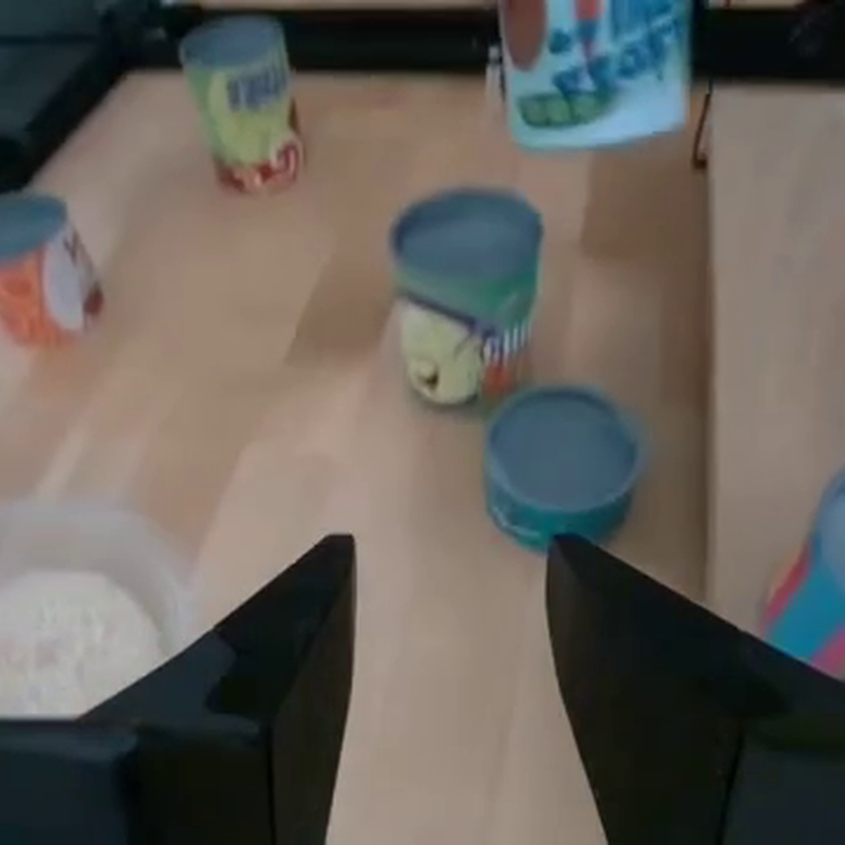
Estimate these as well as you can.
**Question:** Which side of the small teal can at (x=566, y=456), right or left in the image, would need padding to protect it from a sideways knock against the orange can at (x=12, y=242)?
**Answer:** left

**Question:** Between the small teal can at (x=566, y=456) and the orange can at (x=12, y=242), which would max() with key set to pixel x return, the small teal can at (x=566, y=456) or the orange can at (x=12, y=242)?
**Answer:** the small teal can

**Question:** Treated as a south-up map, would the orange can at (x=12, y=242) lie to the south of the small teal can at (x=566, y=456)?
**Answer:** yes

